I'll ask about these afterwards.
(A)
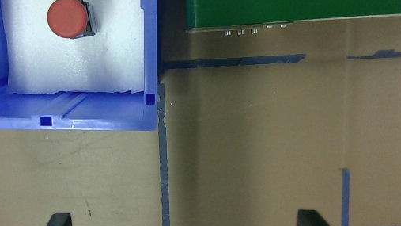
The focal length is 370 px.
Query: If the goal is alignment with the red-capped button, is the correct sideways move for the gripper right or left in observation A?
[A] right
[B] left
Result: [B]
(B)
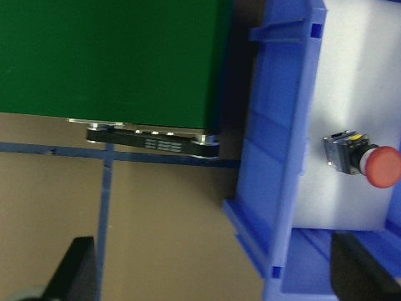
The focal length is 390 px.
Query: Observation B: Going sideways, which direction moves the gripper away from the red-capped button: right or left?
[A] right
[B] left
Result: [B]
